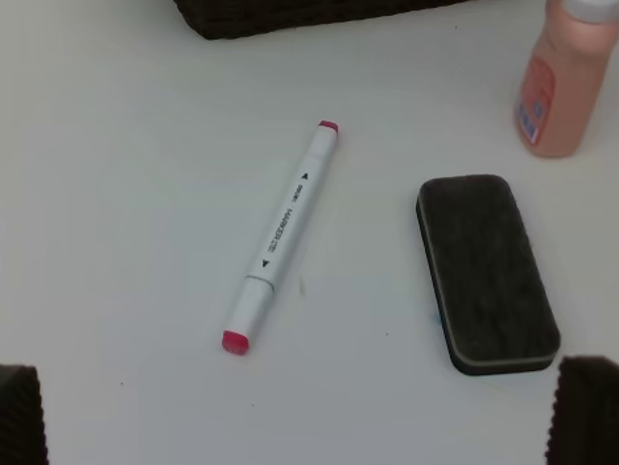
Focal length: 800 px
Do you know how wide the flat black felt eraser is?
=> From the image, the width of the flat black felt eraser is estimated at 2.2 in.
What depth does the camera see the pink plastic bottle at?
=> The estimated depth of the pink plastic bottle from the camera is 16.9 in.
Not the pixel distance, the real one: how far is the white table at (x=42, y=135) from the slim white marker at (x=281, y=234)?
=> The distance of the white table from the slim white marker is about 6.8 in.
